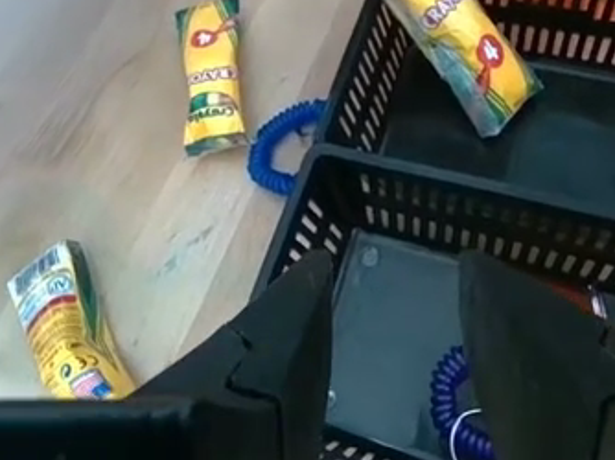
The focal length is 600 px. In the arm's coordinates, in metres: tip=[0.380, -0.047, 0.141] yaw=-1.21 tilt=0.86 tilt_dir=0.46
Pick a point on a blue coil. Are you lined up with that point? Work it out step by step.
Blue coil: at (452, 381)
Going straight down, the gripper lands at: (402, 391)
Gap right in the image ≈ 0.019 m
Gap up in the image ≈ 0.001 m
Image right, in the arm's axes = (cos(yaw), sin(yaw)) = (cos(-1.21), sin(-1.21)) = (0.353, -0.936)
Image up, in the arm's axes = (-sin(yaw), cos(yaw)) = (0.936, 0.353)
Move = gap right × image right + gap up × image up = 0.019 × (0.353, -0.936) + 0.001 × (0.936, 0.353) = (0.008, -0.017) m
Goal = tip + move = (0.380, -0.047) + (0.008, -0.017) = (0.388, -0.064) m
Length of the move = √(0.008² + (-0.017)²) = 0.019 m
Lined up (within 0.02 m)? 0.019 < 0.02, so yes
